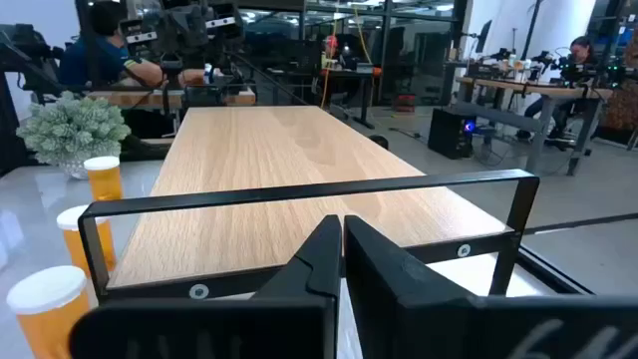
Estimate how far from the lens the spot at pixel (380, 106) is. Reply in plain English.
The distance between the camera and the spot at pixel (380, 106) comes out to 4.90 meters.

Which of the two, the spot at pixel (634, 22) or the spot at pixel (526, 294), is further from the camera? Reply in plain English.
Of the spot at pixel (634, 22) and the spot at pixel (526, 294), the camera is farther from the spot at pixel (634, 22).

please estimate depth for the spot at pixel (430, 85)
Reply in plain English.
The depth of the spot at pixel (430, 85) is 4.80 meters.

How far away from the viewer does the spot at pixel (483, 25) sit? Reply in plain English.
The z-distance from the camera to the spot at pixel (483, 25) is 4.11 meters.

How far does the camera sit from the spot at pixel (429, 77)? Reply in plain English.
In this image, the depth of the spot at pixel (429, 77) is roughly 4.77 meters.

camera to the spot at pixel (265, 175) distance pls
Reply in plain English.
The spot at pixel (265, 175) lies at roughly 0.23 meters from the camera.

